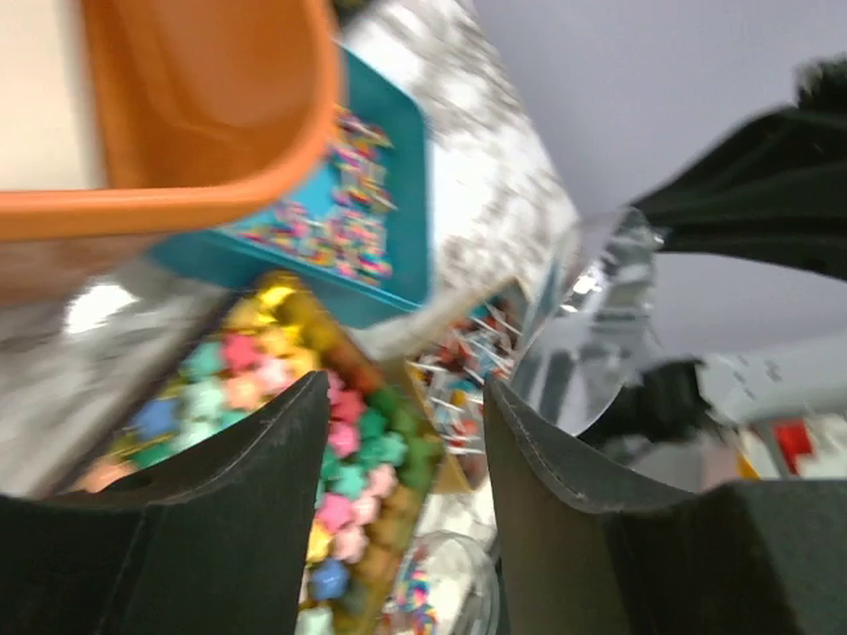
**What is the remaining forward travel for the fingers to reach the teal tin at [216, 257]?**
Still 0.126m.

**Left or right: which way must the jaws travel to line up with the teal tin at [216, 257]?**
That's left.

